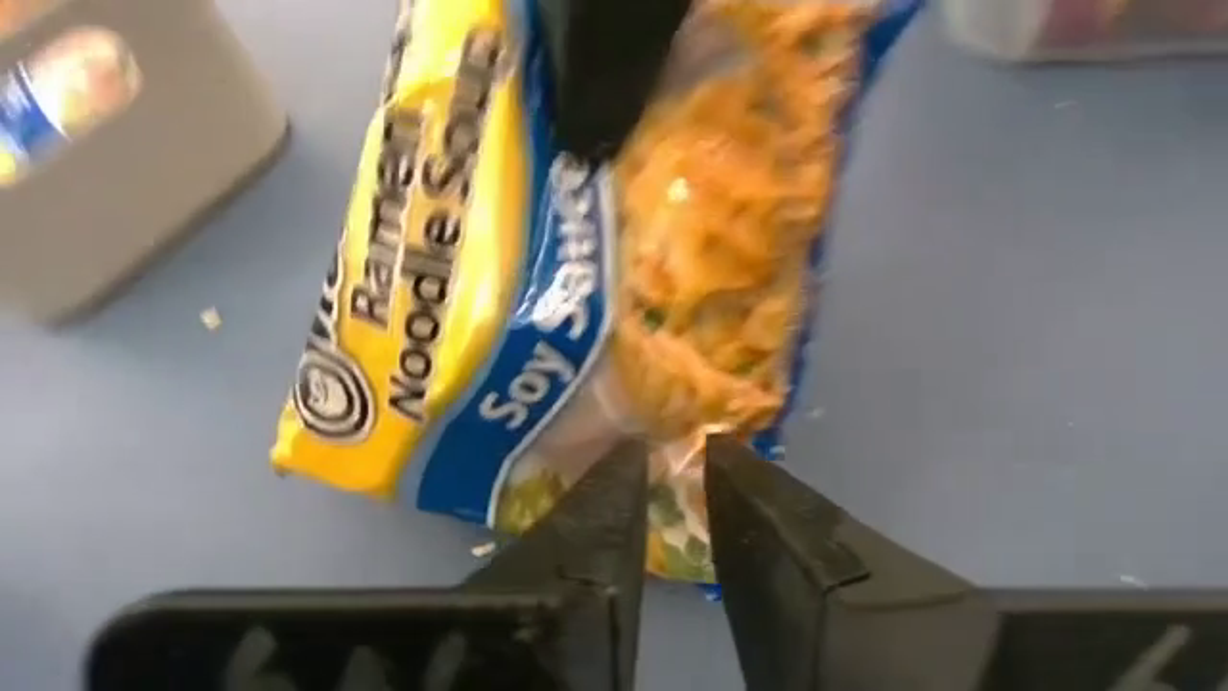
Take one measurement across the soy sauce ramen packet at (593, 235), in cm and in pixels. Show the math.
True span: about 8.5 cm
Endpoints: (359, 165), (813, 301)
Apparent span = sqrt((813 - 359)^2 + (301 - 165)^2) = 474 px
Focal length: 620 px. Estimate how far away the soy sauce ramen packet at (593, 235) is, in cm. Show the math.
Depth = focal length * true span / apparent span = 620 * 8.5 / 474 = 11.1 cm
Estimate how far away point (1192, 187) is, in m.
0.173
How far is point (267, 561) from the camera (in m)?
0.164
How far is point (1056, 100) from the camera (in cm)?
19.6
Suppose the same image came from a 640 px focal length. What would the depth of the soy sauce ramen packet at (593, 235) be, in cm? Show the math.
Depth = focal length * true span / apparent span = 640 * 8.5 / 474 = 11.5 cm
